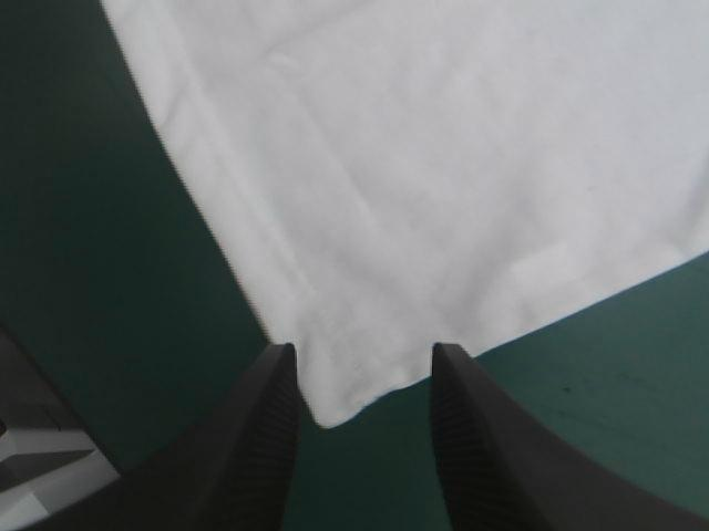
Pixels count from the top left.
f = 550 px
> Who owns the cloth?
The photo can't show who owns the cloth.
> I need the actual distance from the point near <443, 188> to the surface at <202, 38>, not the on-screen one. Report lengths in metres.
I'd say 0.104 m.
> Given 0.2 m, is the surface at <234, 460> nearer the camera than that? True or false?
true
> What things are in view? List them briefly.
White cloth, dark green surface, two black gripper fingers, grey object at lower left
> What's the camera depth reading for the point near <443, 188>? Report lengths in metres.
The point near <443, 188> sits about 0.194 m away.
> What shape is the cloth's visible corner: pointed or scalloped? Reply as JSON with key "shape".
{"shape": "pointed"}
